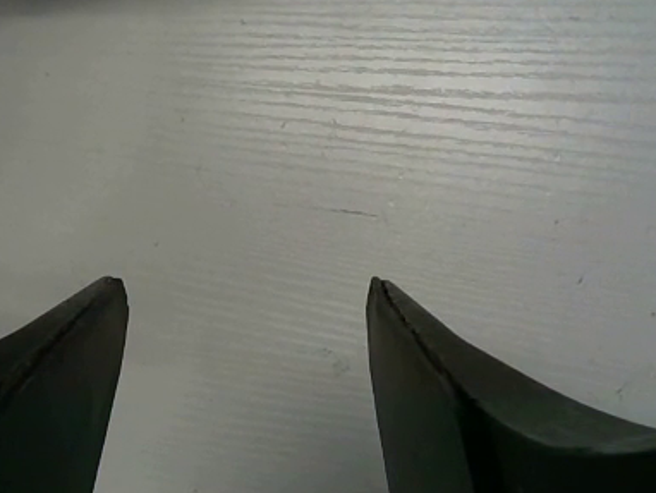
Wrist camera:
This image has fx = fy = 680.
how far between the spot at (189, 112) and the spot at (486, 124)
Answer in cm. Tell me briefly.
Close to 11.0 centimetres.
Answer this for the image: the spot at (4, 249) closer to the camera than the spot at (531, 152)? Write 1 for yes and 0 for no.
0
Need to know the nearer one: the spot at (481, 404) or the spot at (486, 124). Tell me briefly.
The spot at (481, 404) is the nearer one.
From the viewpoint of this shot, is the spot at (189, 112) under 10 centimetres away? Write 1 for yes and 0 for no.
0
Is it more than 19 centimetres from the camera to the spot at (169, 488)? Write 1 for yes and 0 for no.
1
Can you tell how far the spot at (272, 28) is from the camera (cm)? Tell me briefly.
24.9 centimetres or so.
